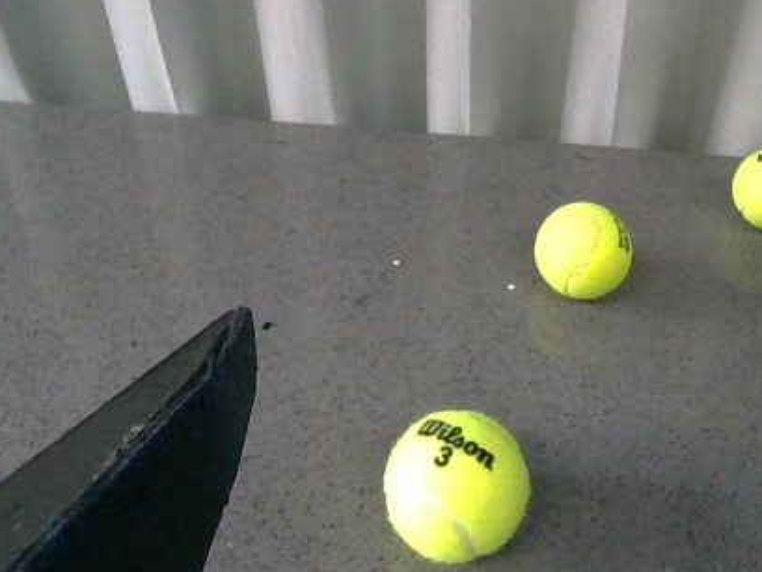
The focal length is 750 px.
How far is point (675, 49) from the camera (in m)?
0.661
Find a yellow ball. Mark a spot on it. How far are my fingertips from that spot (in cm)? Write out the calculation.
Where the fingertips would meet: at (550, 341), depth ≈ 10.2 cm
Yellow ball: at (455, 479), depth ≈ 32.1 cm
Ahead = object depth - fingertip depth = 32.1 - 10.2 = 21.9 cm
Right of the fingertips ≈ -2.2 cm
Down from the fingertips ≈ 10.7 cm
Total distance = √(ahead² + right² + down²) = √(21.9² + (-2.2)² + 10.7²) = 24.5 cm
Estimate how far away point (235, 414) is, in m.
0.093
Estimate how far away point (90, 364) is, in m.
0.448
